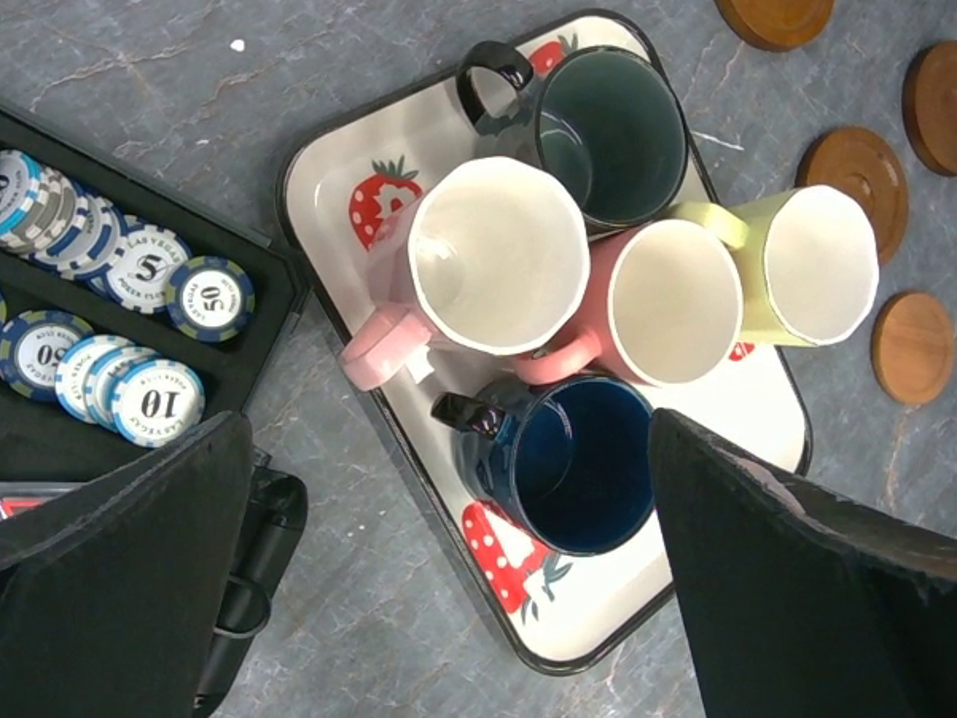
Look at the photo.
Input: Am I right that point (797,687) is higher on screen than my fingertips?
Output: No
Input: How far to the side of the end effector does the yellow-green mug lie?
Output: Right: 0.194 meters
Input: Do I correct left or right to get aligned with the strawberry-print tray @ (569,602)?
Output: Right
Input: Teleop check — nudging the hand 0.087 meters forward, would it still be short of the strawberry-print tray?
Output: No
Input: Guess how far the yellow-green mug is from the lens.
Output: 0.381 meters
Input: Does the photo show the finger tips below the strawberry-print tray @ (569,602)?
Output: No
